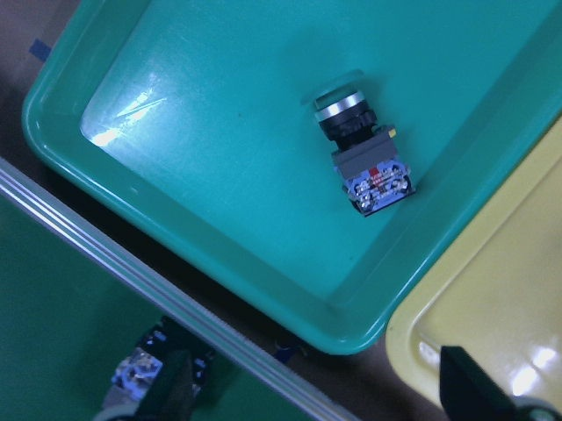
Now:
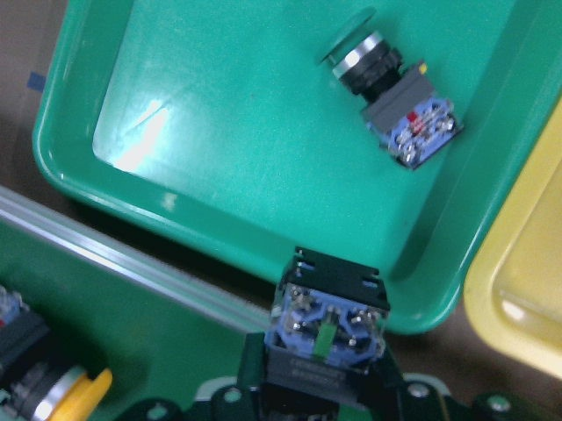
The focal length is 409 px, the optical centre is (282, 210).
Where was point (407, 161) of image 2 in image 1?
[362, 208]
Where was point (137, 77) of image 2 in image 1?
[137, 71]
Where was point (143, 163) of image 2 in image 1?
[124, 150]
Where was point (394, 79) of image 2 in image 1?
[366, 135]
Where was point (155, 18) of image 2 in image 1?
[167, 22]
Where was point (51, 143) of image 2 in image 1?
[40, 112]
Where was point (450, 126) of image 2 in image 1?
[404, 187]
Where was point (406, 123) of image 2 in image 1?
[366, 176]
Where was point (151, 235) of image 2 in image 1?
[116, 218]
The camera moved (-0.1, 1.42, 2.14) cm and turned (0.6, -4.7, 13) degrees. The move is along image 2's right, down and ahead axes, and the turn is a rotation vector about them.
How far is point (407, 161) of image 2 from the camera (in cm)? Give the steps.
Same point in image 1: (362, 208)
Lens distortion: small
Without the rotation = (362, 208) rotated by (-0.6, 4.7, -13) degrees = (395, 190)
Shift in y = 190 - 161 = 29 px
Pixels from centre = 190 - 210 = -20 px
Depth = (focal length * move down - pixels from centre * move ahead) / shift = (409 * 1.42 - (-20) * 2.14) / 29 = (580.78 - (-42.8)) / 29 = 623.58 / 29 = 21.5 cm
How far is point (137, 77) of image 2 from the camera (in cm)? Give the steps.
Same point in image 1: (137, 71)
Lens distortion: small
Without the rotation = (137, 71) rotated by (-0.6, 4.7, -13) degrees = (148, 111)
Shift in y = 111 - 77 = 34 px
Pixels from centre = 111 - 210 = -99 px
Depth = (focal length * move down - pixels from centre * move ahead) / shift = (409 * 1.42 - (-99) * 2.14) / 34 = (580.78 - (-211.86)) / 34 = 792.64 / 34 = 23.3 cm
